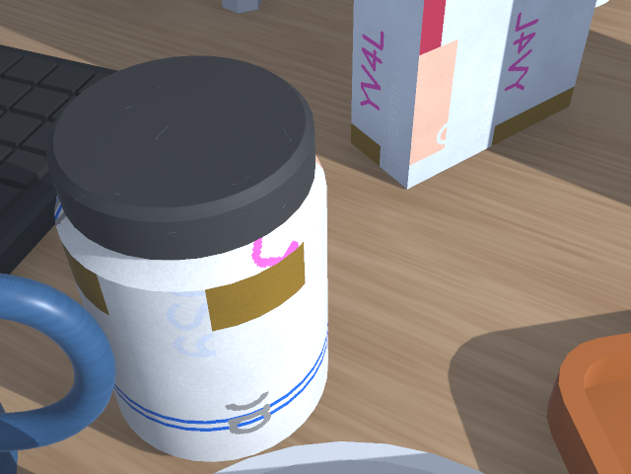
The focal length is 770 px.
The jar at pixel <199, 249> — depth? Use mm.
159
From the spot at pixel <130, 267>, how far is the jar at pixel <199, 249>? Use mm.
17
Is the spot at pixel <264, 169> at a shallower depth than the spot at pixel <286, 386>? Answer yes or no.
yes
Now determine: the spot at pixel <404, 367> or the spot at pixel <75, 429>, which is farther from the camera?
spot at pixel <404, 367>
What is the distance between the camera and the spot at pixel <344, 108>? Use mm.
341
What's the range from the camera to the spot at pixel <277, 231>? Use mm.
171
